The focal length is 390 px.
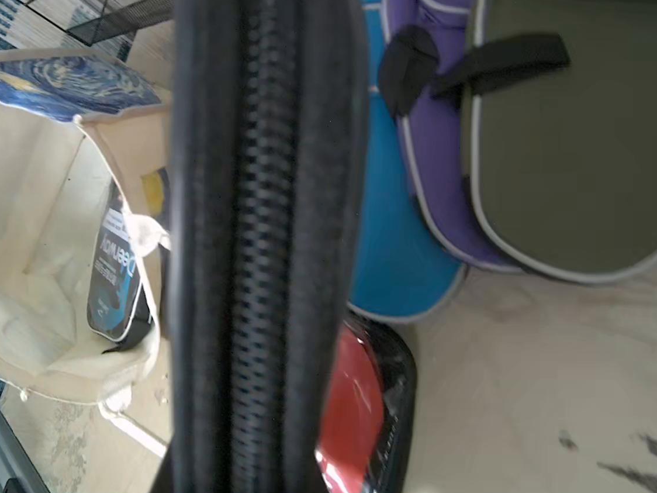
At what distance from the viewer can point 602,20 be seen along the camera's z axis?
0.266 m

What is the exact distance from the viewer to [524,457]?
0.284m

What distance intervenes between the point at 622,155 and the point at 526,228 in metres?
0.060

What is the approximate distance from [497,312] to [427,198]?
0.295 feet

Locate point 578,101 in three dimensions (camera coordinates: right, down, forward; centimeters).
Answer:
(13.6, -7.9, 25.8)

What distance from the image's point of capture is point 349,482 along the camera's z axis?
274 millimetres

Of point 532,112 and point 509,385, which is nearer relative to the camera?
point 532,112

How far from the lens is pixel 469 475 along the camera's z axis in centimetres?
29.4

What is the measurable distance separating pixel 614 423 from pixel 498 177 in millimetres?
139

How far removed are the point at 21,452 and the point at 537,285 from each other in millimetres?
676

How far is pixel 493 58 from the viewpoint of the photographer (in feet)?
0.873

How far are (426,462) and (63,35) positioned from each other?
82.1 centimetres

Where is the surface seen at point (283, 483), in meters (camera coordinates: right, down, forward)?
(-0.008, 0.036, 0.069)

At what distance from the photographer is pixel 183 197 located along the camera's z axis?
0.184ft

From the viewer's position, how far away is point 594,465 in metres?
0.271

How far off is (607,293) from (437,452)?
140 millimetres

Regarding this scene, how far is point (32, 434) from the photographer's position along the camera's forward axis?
20.54 inches

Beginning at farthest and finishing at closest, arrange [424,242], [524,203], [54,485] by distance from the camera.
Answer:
[54,485] → [424,242] → [524,203]

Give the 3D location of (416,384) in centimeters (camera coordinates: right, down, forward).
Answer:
(5.4, 8.6, 30.3)

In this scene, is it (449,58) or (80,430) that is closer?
(449,58)

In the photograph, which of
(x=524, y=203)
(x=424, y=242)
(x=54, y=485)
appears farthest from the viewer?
(x=54, y=485)

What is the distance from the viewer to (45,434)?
507mm

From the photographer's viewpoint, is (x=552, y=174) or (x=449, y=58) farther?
(x=449, y=58)
